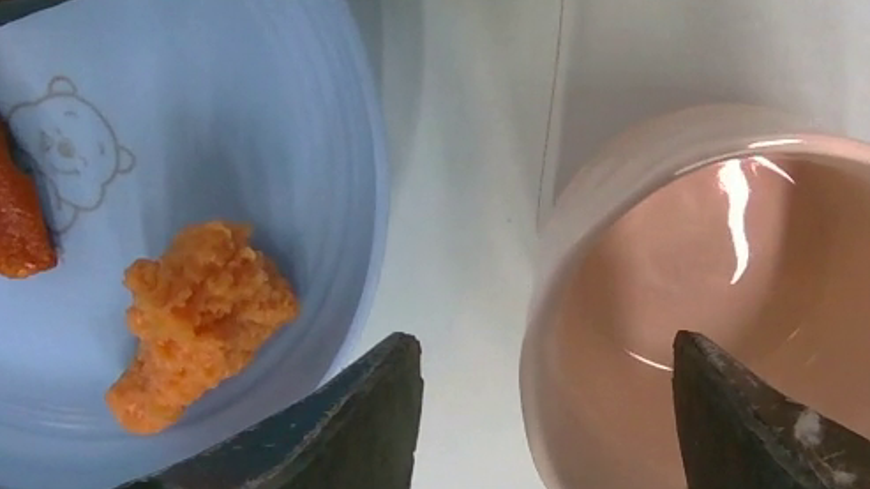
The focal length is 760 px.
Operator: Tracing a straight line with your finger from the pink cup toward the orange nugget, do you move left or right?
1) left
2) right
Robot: 1
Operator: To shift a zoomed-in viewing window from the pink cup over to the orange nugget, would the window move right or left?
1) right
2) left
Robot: 2
